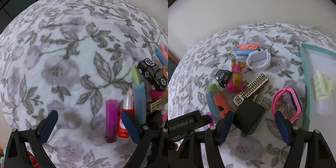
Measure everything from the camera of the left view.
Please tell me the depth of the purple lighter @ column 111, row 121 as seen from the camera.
Estimated at 0.112 meters.
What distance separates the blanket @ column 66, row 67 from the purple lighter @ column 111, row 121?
0.118 meters
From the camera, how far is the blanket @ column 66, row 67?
0.135 meters from the camera.
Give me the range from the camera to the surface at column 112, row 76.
Maybe 0.131 meters.
